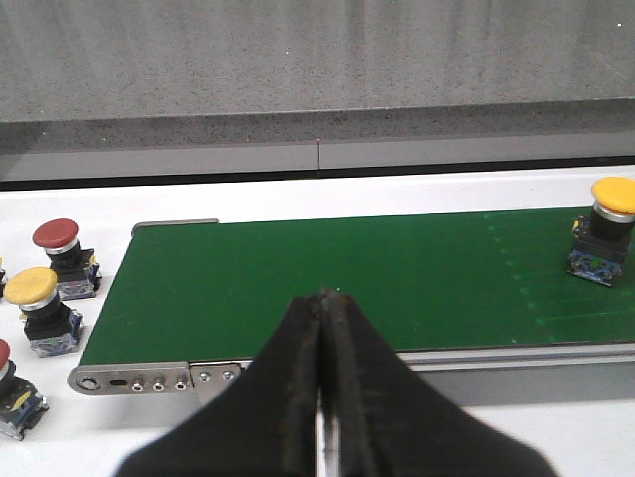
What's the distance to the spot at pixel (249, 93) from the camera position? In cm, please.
60.2
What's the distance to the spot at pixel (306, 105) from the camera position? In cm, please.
57.1
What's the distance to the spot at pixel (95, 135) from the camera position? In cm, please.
57.5
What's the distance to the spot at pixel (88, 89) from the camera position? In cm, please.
62.3
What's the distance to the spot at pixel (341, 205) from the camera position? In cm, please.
57.7
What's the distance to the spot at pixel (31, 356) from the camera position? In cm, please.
42.0
